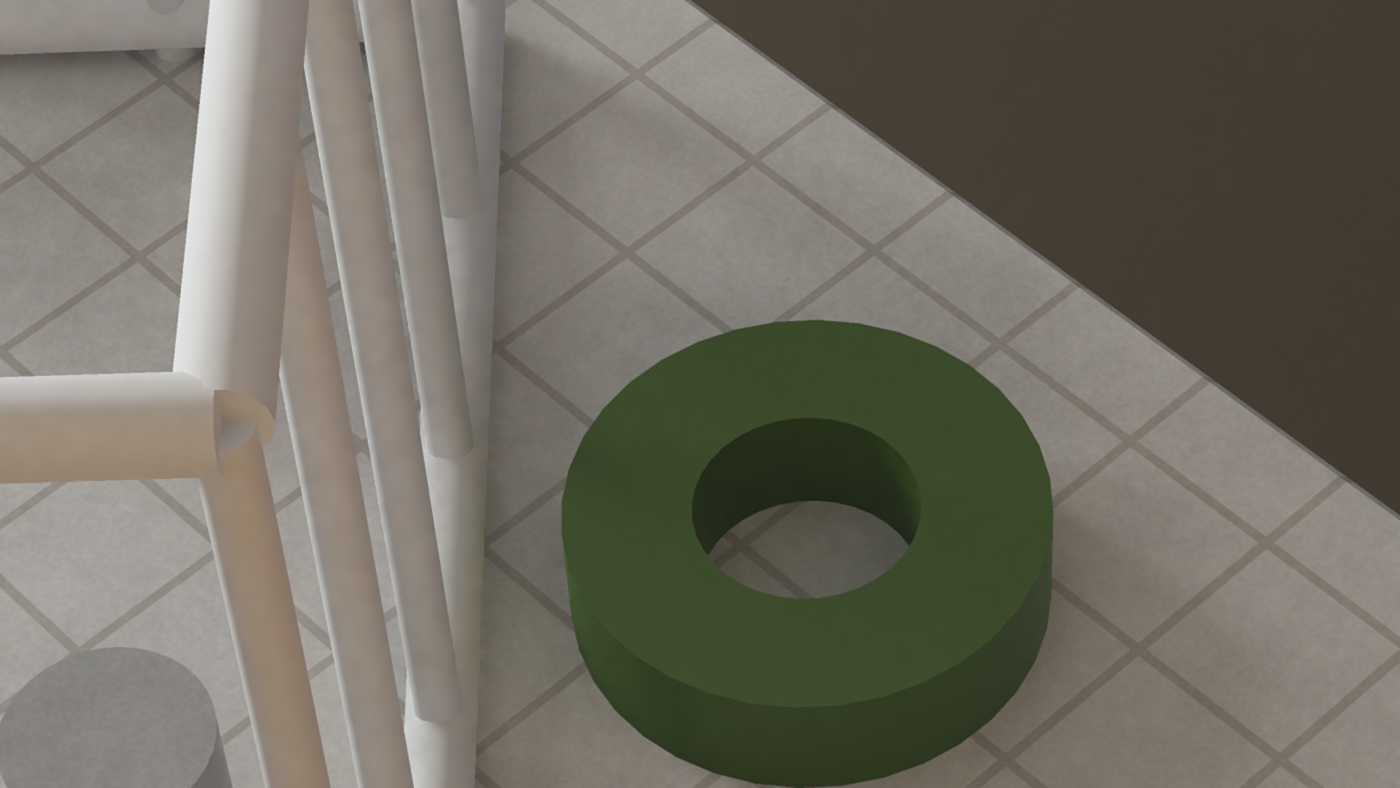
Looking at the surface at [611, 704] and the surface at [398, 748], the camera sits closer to the surface at [398, 748].
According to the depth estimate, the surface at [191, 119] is 69 centimetres from the camera.
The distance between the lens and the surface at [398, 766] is 53 centimetres.
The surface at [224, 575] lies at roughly 42 centimetres from the camera.
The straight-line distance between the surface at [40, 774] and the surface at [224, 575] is 15 centimetres.
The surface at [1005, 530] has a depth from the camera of 60 centimetres.
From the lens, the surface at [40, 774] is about 56 centimetres away.
